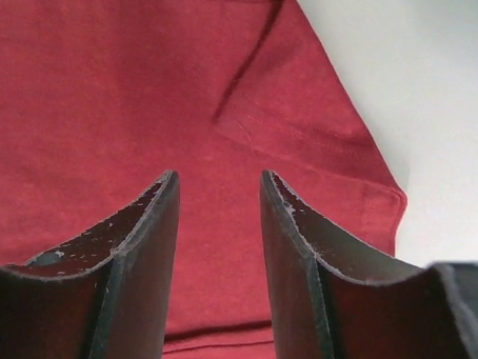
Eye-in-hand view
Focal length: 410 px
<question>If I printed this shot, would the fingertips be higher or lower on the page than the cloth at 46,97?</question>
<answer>lower</answer>
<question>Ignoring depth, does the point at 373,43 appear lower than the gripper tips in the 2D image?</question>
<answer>no</answer>
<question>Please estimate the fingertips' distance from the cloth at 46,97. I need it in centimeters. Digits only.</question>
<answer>9</answer>
